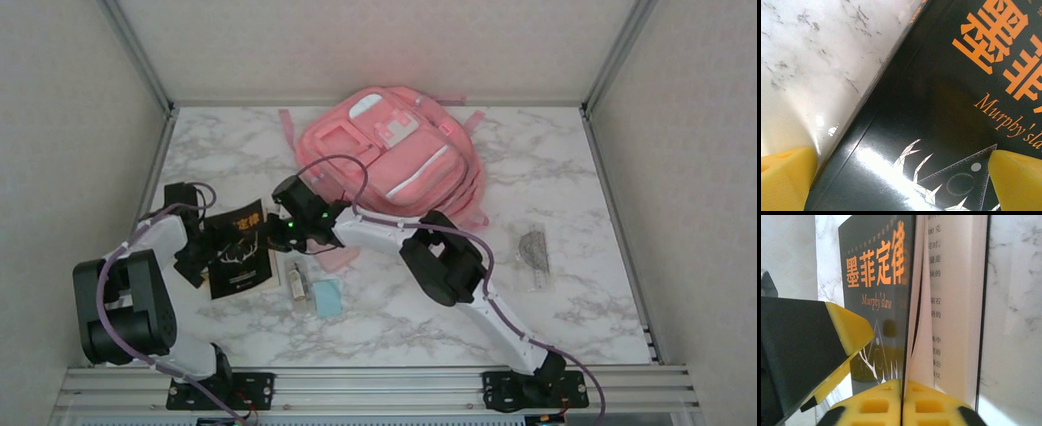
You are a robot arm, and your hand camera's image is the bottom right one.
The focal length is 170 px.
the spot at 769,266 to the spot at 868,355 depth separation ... 144 millimeters
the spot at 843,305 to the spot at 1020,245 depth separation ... 159 millimeters
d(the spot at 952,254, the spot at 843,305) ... 175 millimeters
